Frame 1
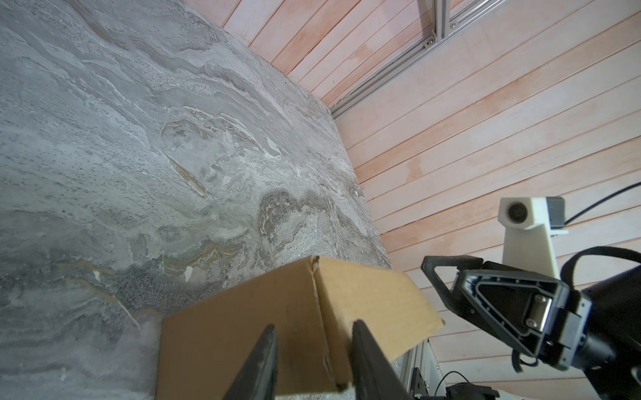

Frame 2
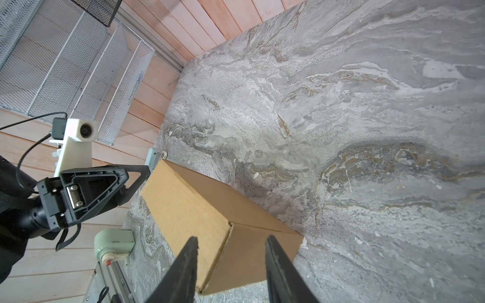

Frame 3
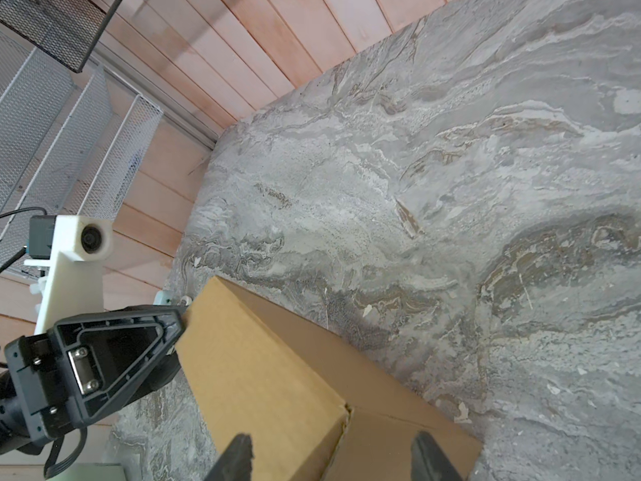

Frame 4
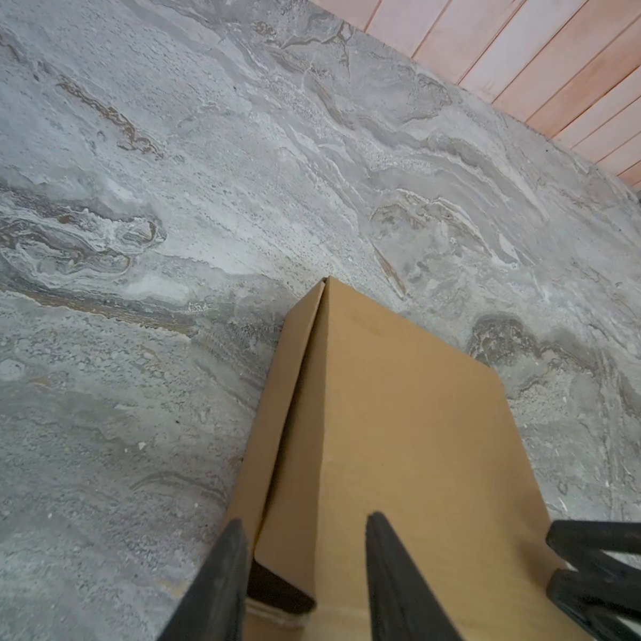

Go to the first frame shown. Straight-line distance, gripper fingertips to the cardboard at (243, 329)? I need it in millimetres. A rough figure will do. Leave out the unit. 46
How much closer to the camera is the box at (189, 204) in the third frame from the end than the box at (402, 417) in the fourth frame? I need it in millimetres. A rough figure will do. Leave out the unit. 25
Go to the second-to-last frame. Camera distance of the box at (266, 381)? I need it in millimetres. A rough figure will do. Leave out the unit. 159
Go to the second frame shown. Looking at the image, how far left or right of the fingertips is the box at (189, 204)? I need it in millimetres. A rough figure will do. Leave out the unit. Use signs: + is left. +41
